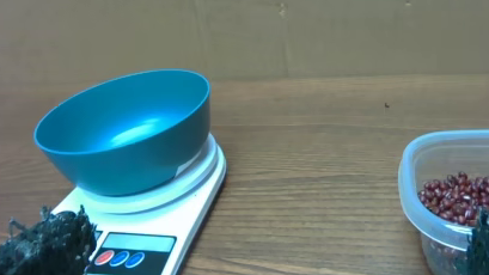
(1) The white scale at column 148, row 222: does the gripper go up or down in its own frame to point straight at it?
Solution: down
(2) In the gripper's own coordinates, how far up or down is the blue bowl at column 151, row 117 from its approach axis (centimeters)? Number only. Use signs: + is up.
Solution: -15
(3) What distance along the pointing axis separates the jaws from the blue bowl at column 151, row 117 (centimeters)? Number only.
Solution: 33
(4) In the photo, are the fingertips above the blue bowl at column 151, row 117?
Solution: no
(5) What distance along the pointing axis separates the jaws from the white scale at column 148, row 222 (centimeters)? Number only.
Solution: 19
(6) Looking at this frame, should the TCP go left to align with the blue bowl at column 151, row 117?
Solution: yes
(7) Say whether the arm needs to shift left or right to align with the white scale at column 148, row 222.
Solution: left
